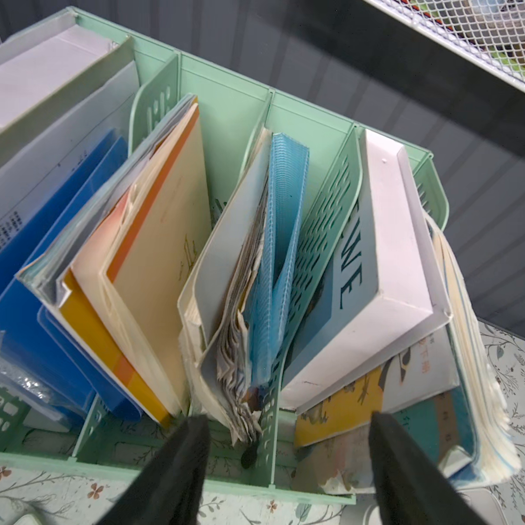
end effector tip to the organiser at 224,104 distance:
256 mm
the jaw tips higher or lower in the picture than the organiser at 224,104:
lower
